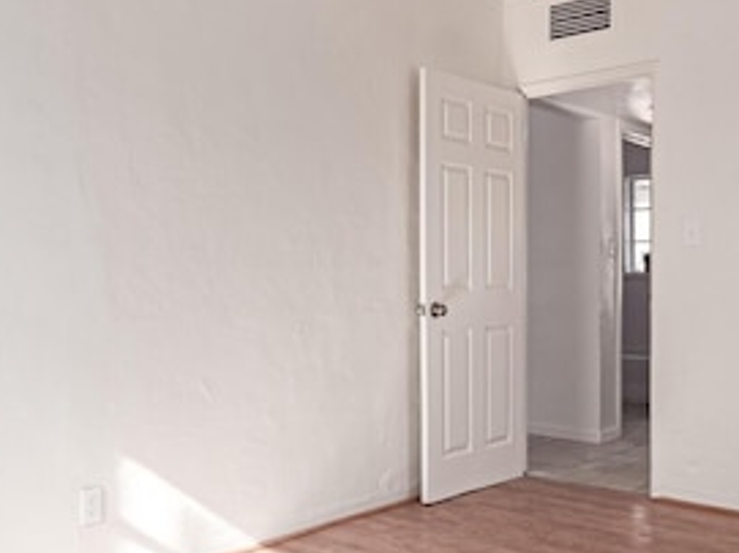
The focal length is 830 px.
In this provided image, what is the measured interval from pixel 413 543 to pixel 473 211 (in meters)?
1.71

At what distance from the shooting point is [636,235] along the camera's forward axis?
26.5 feet

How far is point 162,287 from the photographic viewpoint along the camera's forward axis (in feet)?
10.3

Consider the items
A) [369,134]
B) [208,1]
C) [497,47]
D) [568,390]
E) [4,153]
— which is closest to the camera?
[4,153]

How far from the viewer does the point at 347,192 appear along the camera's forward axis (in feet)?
12.6

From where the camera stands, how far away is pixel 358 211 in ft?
12.8

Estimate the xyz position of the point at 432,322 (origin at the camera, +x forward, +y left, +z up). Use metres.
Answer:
(4.06, -0.32, -0.23)

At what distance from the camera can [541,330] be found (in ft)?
19.0

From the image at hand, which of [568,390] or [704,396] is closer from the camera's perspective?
[704,396]

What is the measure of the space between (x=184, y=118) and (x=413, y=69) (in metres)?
1.39

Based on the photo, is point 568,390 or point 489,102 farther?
point 568,390

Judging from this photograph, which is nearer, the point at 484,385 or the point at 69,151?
the point at 69,151

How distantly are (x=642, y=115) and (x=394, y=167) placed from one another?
2749 mm

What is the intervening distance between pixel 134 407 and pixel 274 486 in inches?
29.9

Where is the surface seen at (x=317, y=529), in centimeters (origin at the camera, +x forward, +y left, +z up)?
(365, 22, -111)

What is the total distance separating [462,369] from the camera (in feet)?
13.8

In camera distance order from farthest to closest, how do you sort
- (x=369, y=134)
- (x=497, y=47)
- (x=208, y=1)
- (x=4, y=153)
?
1. (x=497, y=47)
2. (x=369, y=134)
3. (x=208, y=1)
4. (x=4, y=153)

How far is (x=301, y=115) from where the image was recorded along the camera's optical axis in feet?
11.9

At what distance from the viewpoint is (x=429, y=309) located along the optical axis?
13.2 ft

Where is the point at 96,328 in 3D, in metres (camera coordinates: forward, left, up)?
(2.94, 0.92, -0.18)

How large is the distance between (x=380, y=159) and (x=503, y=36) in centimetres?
126

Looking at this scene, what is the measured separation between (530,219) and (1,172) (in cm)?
387

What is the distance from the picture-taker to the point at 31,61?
2808mm
